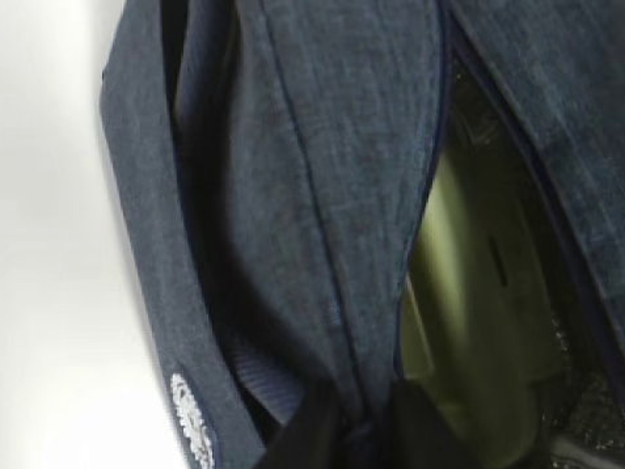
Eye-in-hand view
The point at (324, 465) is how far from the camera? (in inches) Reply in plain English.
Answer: Measured from the camera, the point at (324, 465) is 3.4in away.
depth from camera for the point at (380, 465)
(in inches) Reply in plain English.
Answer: The point at (380, 465) lies at roughly 4.2in from the camera.
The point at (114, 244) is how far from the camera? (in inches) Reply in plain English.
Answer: The point at (114, 244) sits 11.9in from the camera.
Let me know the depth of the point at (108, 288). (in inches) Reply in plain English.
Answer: Seen from the camera, the point at (108, 288) lies at a depth of 11.7in.
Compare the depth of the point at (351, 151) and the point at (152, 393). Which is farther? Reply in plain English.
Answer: Of the two, the point at (351, 151) and the point at (152, 393), the farther is the point at (152, 393).
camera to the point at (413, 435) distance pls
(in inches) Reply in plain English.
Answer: Relative to the camera, the point at (413, 435) sits at a depth of 3.7in.
